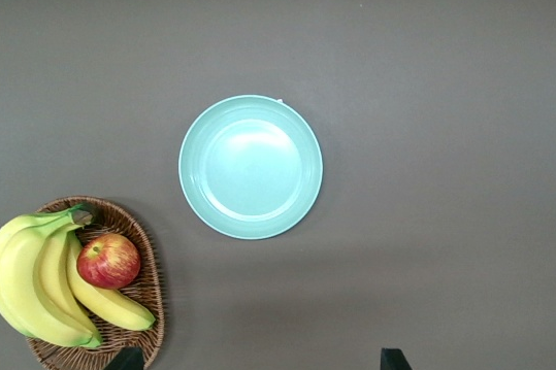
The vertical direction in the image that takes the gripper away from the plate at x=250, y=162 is down.
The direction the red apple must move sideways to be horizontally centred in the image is right.
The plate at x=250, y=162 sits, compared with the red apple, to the right in the photo.
